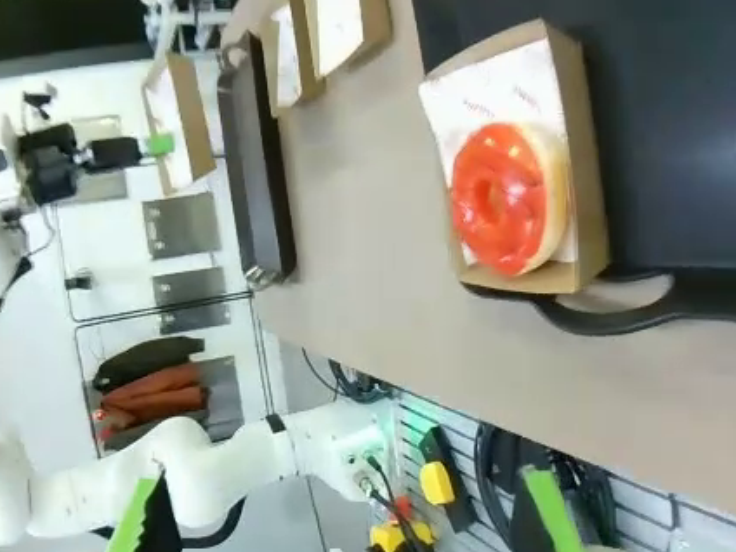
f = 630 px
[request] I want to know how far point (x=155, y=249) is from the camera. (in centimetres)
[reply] Close to 428.0 centimetres.
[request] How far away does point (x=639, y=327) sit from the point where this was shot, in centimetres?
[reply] Approximately 28.6 centimetres.
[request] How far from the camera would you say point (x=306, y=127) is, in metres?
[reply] Approximately 0.787 metres.
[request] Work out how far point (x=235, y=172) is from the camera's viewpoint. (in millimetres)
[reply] 1111 millimetres or so.
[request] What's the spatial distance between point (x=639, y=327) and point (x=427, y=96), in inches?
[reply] Best guess: 8.6 inches.
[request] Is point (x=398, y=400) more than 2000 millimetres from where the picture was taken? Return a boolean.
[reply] false
